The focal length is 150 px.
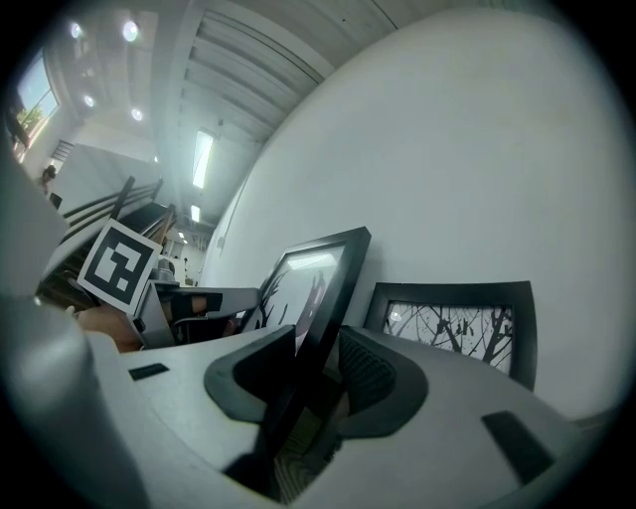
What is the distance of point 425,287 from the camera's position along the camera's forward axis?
93 millimetres

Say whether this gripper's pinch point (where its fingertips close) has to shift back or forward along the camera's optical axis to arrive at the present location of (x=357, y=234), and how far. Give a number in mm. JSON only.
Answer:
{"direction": "forward", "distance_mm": 22}

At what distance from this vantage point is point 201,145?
46.25 inches

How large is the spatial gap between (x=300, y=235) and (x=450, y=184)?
8.58 inches

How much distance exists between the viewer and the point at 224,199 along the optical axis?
2.961 meters

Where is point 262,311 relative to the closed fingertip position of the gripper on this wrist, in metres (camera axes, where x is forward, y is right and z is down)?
(0.060, -0.058, 0.019)

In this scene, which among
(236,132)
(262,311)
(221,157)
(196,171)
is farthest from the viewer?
(221,157)

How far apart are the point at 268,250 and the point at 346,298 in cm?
27.1

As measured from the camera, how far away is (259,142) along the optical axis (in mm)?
1568

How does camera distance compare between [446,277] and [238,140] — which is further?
[238,140]

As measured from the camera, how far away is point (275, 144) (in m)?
0.876

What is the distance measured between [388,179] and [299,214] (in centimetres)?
17.4

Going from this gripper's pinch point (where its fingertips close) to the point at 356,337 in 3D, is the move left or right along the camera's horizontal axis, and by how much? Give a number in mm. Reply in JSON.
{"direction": "right", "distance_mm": 31}

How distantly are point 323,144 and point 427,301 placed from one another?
38.1 centimetres

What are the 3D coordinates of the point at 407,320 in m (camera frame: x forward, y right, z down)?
(0.090, 0.063, 0.048)

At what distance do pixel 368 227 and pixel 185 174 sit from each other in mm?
3548

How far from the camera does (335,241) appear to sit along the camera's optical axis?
138 millimetres

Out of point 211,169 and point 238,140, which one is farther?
point 211,169

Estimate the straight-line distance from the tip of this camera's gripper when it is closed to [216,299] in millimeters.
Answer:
105

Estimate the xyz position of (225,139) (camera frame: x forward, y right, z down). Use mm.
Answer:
(1497, -1189, -1455)

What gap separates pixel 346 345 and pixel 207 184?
11.537ft

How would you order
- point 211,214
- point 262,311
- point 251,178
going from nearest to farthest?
point 262,311 → point 251,178 → point 211,214

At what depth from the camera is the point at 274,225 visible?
1.199 feet

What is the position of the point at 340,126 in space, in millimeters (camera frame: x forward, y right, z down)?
(291, 55, -294)

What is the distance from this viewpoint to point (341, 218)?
0.195 m

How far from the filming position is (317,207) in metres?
0.248

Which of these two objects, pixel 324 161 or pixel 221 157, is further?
pixel 221 157
